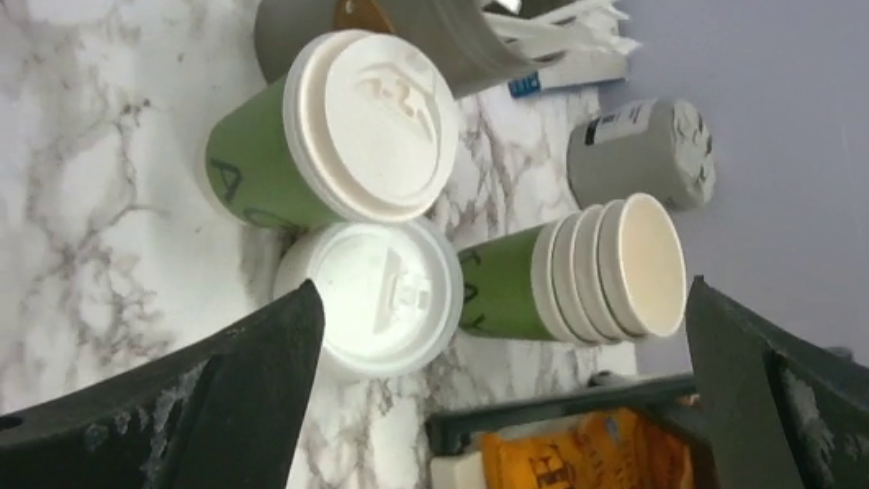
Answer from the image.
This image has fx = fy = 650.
Input: To bring the lid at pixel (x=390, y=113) within the gripper's grasp, should the gripper travel toward the camera image's left side?
Output: Yes.
Input: If a plan requires the lid to be right of the gripper in the camera view, is that requirement met?
Output: No.
